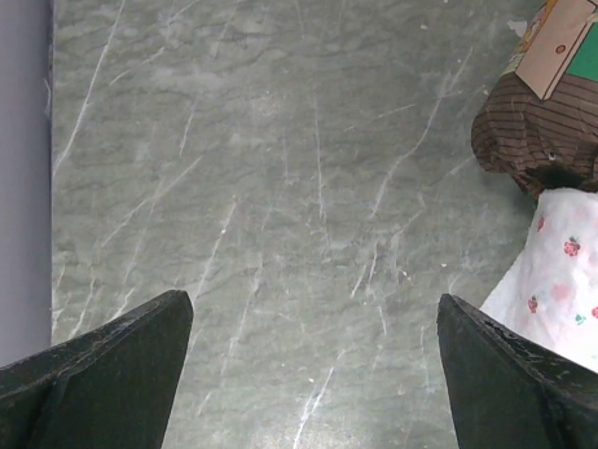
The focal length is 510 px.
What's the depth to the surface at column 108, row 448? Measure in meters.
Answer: The camera is 0.098 m from the surface at column 108, row 448.
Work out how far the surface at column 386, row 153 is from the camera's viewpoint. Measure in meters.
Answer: Maybe 0.342 m.
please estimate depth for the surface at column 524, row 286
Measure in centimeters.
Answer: 27.9 cm, roughly.
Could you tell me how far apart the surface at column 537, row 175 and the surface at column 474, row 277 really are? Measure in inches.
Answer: I get 3.5 in.
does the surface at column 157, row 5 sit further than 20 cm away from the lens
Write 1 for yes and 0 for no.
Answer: 1
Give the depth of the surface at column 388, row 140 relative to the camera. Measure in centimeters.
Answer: 34.2 cm.
